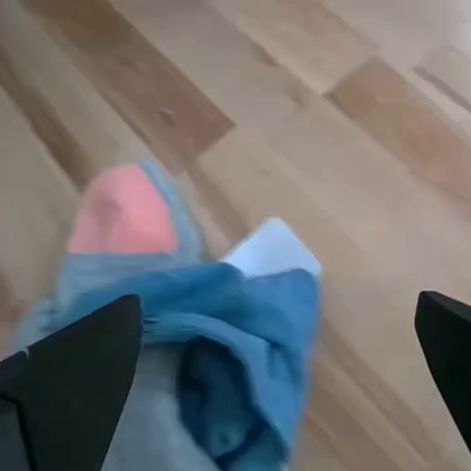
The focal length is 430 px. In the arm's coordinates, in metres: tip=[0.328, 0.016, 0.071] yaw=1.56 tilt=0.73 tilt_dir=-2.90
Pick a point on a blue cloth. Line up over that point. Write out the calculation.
Blue cloth: pixel (242, 319)
Where the gripper would land: (306, 333)
Offset right in the image ≈ -0.022 m
Offset up in the image ≈ 0.004 m
Image right, in the arm's axes = (cos(yaw), sin(yaw)) = (cos(1.56), sin(1.56)) = (0.011, 1.000)
Image up, in the arm's axes = (-sin(yaw), cos(yaw)) = (-1.000, 0.011)
Move = offset right × image right + offset up × image up = -0.022 × (0.011, 1.000) + 0.004 × (-1.000, 0.011) = (-0.004, -0.022) m
Target = tip + move = (0.328, 0.016) + (-0.004, -0.022) = (0.324, -0.006) m
Distance to move = √((-0.004)² + (-0.022)²) = 0.022 m
Lined up already (within 0.02 m)? 0.022 ≥ 0.02, so no
